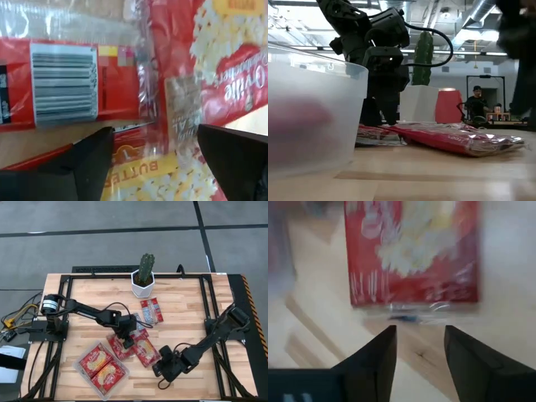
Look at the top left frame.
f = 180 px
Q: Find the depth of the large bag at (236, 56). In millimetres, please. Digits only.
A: 123
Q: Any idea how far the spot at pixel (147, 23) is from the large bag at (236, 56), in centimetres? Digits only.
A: 7.1
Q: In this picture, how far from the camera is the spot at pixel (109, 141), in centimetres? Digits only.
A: 9.7
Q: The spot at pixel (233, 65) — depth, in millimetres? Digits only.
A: 123
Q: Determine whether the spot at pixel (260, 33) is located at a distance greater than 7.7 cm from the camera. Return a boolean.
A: true
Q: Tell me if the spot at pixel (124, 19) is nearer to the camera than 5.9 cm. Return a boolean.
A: false
